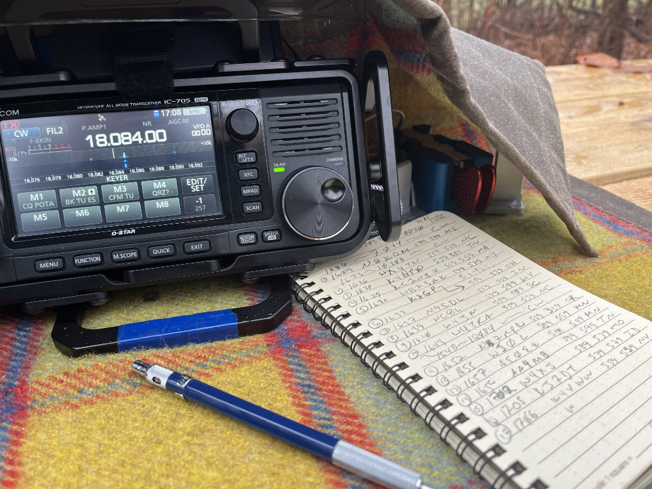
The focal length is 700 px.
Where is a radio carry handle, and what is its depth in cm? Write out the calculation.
Pixel: (171, 327)
Opposite edges: (54, 341), (291, 310)
Apparent span = √((291 − 54)² + (341 − 310)²) = 239 px
Real span ≈ 9.6 cm
Depth = focal length × real span / apparent span = 700 × 9.6 / 239 = 28.1 cm
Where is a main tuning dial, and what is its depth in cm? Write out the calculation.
Pixel: (317, 203)
Opposite edges: (313, 167), (321, 239)
Apparent span = √((321 − 313)² + (239 − 167)²) = 72 px
Real span ≈ 3.1 cm
Depth = focal length × real span / apparent span = 700 × 3.1 / 72 = 30.1 cm
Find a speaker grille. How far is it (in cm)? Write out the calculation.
Pixel: (304, 126)
Opposite edges: (266, 126), (341, 126)
Apparent span = 341 − 266 = 75 px
Real span ≈ 3.3 cm
Depth = focal length × real span / apparent span = 700 × 3.3 / 75 = 30.8 cm
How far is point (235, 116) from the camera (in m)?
0.292
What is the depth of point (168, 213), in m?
0.293
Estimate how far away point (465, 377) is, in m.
0.252
